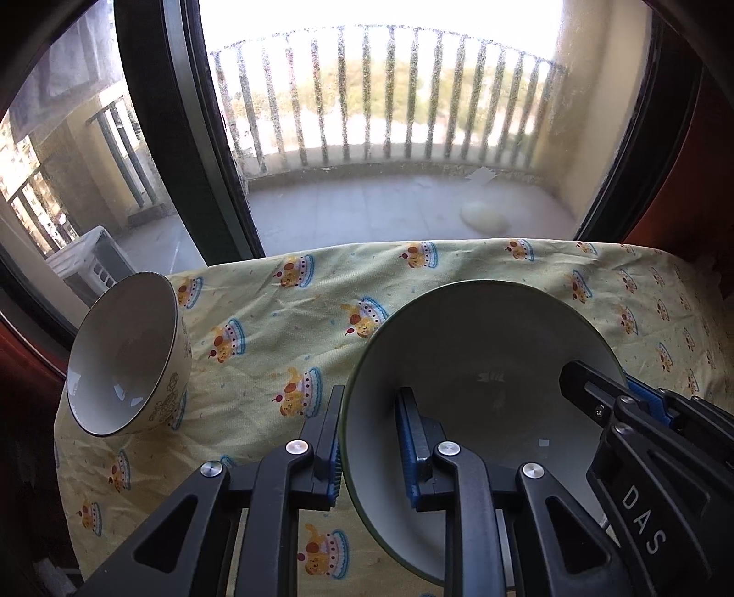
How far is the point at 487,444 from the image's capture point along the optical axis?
0.118m

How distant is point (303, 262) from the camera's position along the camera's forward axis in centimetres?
25.1

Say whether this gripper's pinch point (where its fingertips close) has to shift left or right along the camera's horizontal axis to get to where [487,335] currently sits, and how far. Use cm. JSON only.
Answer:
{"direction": "right", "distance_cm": 5.5}

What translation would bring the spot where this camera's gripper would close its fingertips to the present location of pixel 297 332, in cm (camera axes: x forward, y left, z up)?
(8.4, 5.6, 2.6)

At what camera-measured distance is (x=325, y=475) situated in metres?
0.071

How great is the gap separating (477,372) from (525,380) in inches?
1.01

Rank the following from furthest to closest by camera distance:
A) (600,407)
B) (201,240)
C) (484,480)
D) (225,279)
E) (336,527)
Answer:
(201,240) → (225,279) → (336,527) → (600,407) → (484,480)

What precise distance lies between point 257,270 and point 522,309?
222 mm

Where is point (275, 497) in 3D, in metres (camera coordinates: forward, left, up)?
(0.057, 0.023, -0.043)

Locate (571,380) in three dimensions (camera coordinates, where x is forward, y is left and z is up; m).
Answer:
(0.105, -0.094, -0.028)

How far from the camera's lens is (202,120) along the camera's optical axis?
0.240m

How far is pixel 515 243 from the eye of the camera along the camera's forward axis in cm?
27.0

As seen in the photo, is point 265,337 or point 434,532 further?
point 265,337

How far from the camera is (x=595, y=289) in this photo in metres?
0.241

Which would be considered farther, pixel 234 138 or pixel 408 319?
pixel 234 138

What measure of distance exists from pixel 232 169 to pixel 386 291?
314 mm

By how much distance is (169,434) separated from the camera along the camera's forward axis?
166 millimetres

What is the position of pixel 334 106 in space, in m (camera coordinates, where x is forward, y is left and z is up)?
(0.300, 0.048, 0.290)

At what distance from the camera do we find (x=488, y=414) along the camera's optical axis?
4.82 inches

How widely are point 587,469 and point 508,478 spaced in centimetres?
6.5

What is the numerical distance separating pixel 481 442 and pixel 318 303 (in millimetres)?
160

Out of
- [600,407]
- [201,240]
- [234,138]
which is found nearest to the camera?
[600,407]

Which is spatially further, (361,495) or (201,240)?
(201,240)

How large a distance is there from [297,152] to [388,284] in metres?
0.272

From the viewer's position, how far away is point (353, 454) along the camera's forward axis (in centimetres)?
8.3

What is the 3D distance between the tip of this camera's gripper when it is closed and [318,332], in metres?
0.097

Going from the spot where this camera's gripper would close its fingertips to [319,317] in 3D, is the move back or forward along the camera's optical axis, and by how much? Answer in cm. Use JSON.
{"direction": "forward", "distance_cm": 9.0}
